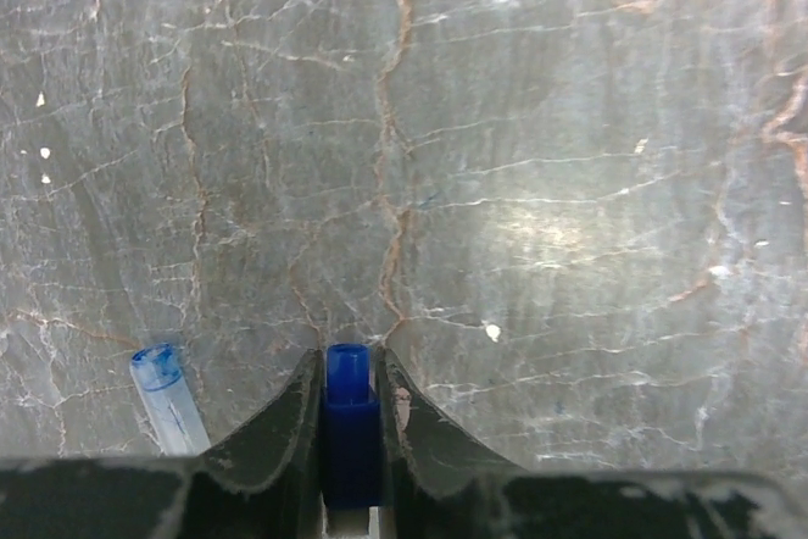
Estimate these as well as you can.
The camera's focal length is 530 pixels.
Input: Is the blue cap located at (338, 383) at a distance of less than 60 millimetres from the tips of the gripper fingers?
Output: yes
